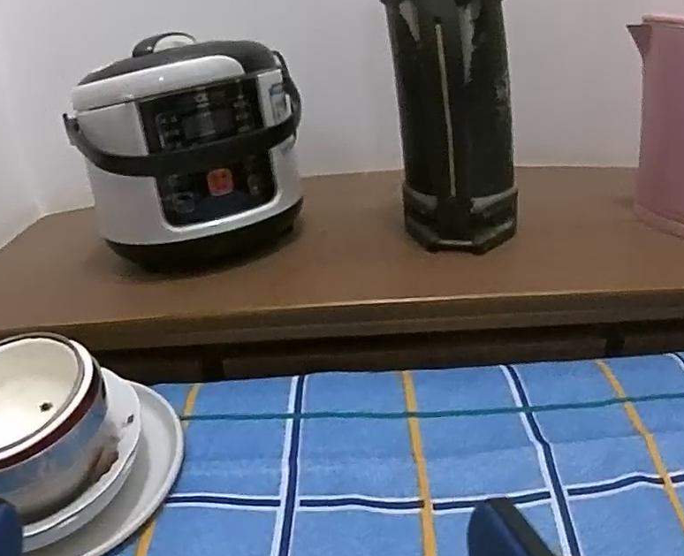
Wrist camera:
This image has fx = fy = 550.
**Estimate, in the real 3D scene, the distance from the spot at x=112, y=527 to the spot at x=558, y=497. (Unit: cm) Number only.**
25.7

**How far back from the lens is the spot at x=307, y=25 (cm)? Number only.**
68.0

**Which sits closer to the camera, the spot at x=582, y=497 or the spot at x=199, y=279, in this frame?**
spot at x=582, y=497

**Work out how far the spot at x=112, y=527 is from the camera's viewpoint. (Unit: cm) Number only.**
26.4

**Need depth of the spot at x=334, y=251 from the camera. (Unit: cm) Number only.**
49.7

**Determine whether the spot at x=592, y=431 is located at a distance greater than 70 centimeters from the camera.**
No.

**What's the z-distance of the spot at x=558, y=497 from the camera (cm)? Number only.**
27.3

